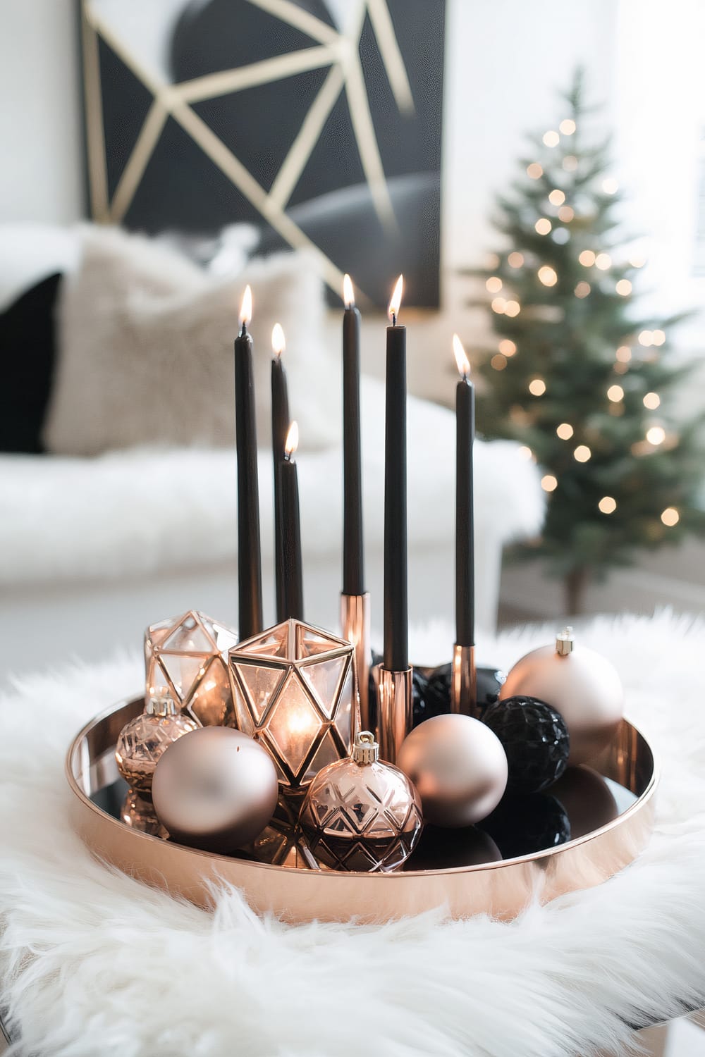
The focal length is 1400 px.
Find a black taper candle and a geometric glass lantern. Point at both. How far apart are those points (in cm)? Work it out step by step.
Black taper candle: at (395, 495), depth ≈ 92.2 cm
Geometric glass lantern: at (294, 697), depth ≈ 95.2 cm
Difference in the image plane ≈ 15.3 cm
Depth difference = 95.2 − 92.2 = 3.0 cm
Total distance = √(difference in the image plane² + depth difference²) = √(15.3² + 3.0²) = 15.6 cm
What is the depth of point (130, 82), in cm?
314.7
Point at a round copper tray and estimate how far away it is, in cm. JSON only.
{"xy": [366, 888], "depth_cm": 84.6}
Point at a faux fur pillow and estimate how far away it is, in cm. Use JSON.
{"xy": [180, 350], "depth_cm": 227.6}
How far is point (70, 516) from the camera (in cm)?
201.5
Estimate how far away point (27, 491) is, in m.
2.027
